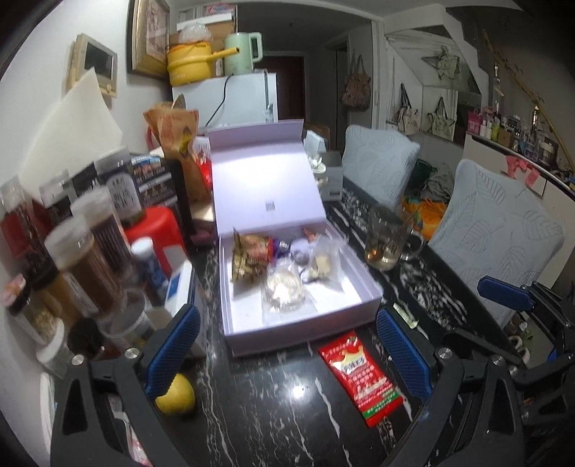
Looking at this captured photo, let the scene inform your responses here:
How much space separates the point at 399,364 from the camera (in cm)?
7.7

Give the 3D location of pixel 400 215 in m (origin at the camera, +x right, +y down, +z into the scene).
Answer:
(0.217, -0.053, 0.378)

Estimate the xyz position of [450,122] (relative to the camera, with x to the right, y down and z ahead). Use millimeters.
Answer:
(1885, -1388, 1718)

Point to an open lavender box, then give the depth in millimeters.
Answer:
[306,334], 285 millimeters

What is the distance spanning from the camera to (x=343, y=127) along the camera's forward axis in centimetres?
270.8

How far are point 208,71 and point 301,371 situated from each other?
1161 mm

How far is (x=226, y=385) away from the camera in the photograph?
0.781ft

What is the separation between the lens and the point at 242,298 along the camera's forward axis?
360mm

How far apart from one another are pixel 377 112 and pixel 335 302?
1.98 metres

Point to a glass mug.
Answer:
(386, 237)

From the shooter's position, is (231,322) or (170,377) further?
(231,322)

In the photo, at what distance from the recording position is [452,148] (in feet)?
5.07

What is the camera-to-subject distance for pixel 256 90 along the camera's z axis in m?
0.86

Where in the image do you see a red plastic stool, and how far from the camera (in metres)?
[155, 230], 0.277 metres

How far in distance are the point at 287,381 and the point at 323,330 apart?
0.09m

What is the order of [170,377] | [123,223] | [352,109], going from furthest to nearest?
[352,109]
[123,223]
[170,377]

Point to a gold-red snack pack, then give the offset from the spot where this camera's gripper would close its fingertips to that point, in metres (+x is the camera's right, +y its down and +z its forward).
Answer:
[252, 257], offset (-0.057, -0.011, 0.235)

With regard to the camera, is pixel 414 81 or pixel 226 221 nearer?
pixel 226 221

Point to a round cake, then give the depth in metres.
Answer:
(284, 291), 0.347 metres

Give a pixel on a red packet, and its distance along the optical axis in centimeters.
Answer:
(359, 377), 23.2 centimeters

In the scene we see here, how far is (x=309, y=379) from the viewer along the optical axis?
0.806 feet

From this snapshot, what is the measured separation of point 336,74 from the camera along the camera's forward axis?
94.32 inches

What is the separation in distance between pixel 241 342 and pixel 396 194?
2.303 feet
